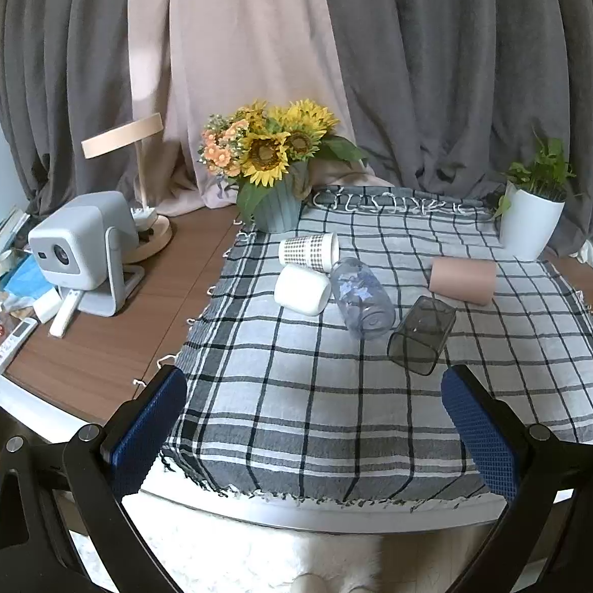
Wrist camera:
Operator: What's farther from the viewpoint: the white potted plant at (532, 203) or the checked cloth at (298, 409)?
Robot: The white potted plant.
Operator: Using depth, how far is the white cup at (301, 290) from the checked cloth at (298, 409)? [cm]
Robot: Roughly 16.6 centimeters.
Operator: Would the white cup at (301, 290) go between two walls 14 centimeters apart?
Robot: Yep.
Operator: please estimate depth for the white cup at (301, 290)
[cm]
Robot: Roughly 43.8 centimeters.
